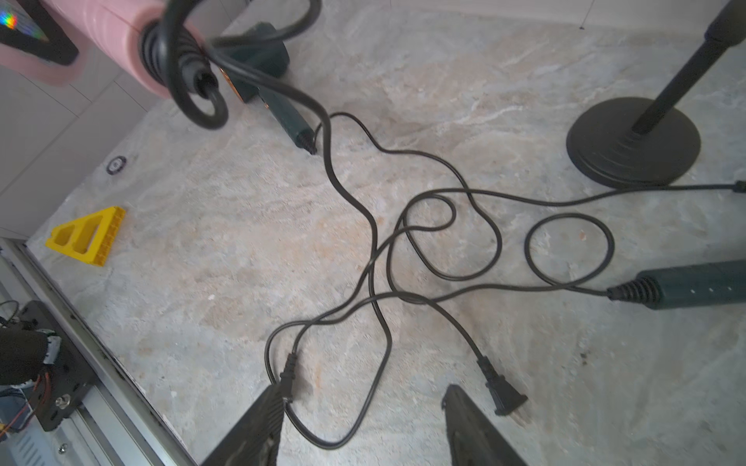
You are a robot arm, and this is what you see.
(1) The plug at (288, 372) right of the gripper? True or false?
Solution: false
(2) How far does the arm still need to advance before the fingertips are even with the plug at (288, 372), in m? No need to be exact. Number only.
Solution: 0.14
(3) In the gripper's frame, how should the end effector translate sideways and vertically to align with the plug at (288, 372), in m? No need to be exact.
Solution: left: 0.08 and down: 0.16
